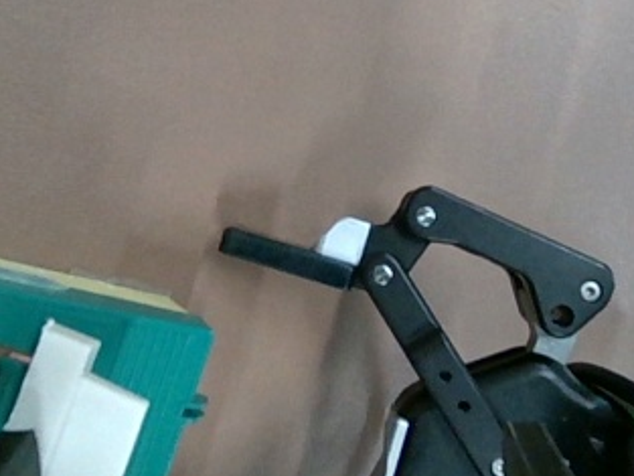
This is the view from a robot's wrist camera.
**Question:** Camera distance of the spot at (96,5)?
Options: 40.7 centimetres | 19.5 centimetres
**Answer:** 19.5 centimetres

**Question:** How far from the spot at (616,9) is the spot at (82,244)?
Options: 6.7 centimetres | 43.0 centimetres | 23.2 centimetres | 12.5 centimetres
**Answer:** 23.2 centimetres

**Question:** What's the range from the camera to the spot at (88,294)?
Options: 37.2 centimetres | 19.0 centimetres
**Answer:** 19.0 centimetres

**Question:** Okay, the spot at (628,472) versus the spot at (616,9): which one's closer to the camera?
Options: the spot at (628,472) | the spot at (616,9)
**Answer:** the spot at (628,472)

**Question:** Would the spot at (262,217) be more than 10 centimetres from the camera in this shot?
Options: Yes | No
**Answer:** Yes

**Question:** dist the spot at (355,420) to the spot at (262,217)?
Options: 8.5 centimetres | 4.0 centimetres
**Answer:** 8.5 centimetres

